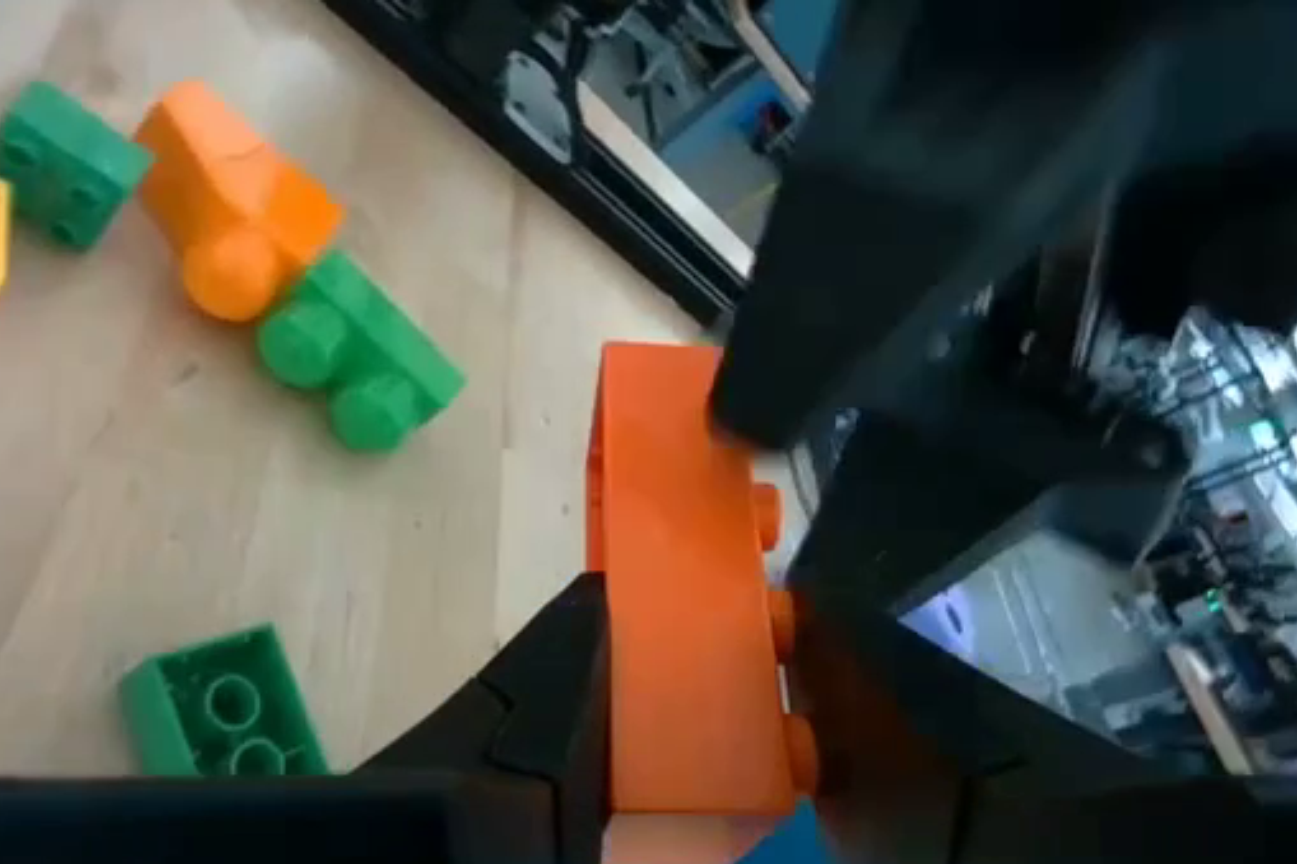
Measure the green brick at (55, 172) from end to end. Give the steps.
Physical size: about 3.5 cm
Opposite edges: (22, 220), (95, 116)
Size in pixels = sqrt((95 - 22)^2 + (220 - 116)^2) = 127 px
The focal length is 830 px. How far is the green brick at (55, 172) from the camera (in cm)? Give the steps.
Distance from the camera = focal length * physical size / size in pixels = 830 * 3.5 / 127 = 22.9 cm
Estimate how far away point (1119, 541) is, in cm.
16.3
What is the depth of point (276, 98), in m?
0.339
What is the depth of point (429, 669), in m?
0.265
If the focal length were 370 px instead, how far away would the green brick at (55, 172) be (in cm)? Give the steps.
Distance from the camera = focal length * physical size / size in pixels = 370 * 3.5 / 127 = 10.2 cm
